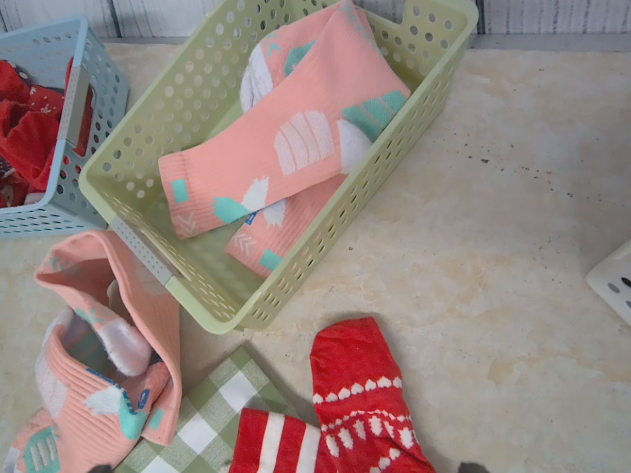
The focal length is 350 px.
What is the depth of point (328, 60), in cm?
27.2
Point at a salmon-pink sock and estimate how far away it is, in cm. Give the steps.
Pixel: (289, 146)
Opposite edges: (177, 232), (381, 55)
Span in the image = sqrt((381 - 177)^2 + (232 - 55)^2) = 270 px
Real span: about 23.3 cm
Depth = focal length * real span / span in the image = 350 * 23.3 / 270 = 30.2 cm
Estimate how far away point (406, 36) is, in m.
0.304
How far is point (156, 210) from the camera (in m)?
0.373
